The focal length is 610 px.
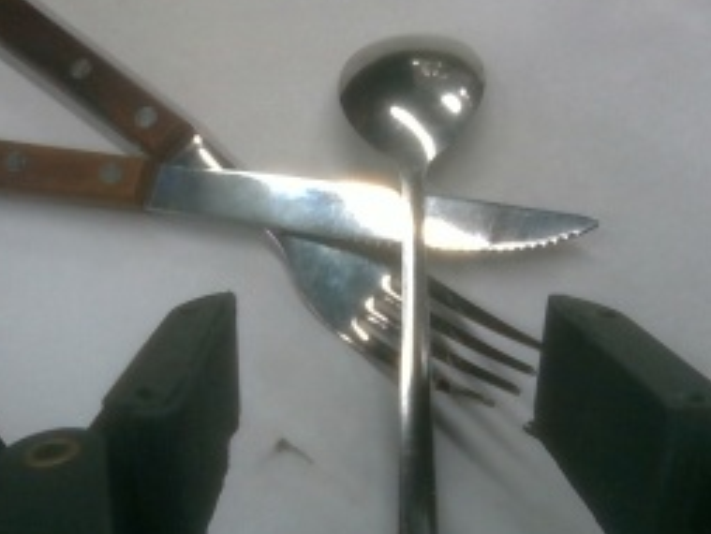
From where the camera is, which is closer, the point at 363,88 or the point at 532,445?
the point at 532,445

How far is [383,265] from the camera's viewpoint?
14.7cm

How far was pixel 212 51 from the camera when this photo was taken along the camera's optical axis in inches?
7.00

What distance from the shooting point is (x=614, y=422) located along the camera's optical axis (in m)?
0.08

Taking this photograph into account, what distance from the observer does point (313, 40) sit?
177 millimetres

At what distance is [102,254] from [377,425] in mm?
84

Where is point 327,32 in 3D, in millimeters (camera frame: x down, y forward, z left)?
(-67, 177, 8)

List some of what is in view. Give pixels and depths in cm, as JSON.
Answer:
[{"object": "steel spoon", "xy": [411, 113], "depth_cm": 15.3}, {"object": "wooden-handled knife", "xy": [302, 206], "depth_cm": 15.0}, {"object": "wooden-handled fork", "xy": [102, 91], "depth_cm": 16.4}]

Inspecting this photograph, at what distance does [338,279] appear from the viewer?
14.8 centimetres

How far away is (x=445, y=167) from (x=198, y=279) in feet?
0.23

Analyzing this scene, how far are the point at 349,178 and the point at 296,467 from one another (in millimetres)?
74

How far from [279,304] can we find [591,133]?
0.298ft

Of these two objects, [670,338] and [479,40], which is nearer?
[670,338]

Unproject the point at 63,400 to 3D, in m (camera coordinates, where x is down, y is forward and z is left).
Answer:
(0.033, 0.145, 0.071)

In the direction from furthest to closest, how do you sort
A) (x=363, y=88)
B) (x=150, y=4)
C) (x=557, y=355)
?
(x=150, y=4)
(x=363, y=88)
(x=557, y=355)

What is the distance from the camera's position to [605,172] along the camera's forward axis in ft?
0.51

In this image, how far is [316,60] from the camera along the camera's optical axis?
0.17 metres

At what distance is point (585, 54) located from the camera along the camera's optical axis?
0.552 ft
